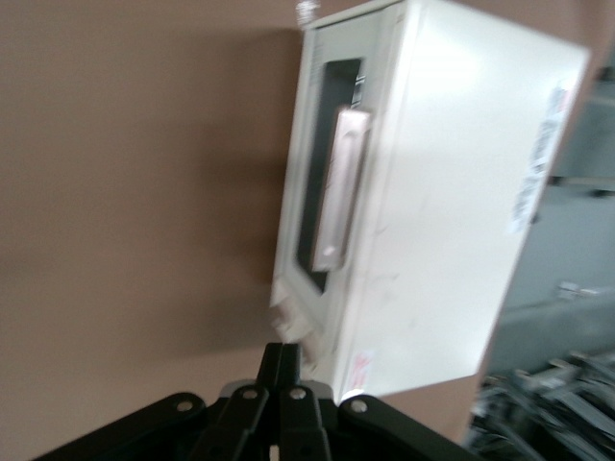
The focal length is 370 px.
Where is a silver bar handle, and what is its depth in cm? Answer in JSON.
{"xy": [344, 157], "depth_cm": 28.4}
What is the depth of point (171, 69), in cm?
38.3
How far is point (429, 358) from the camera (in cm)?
38.8
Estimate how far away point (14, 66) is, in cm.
33.2
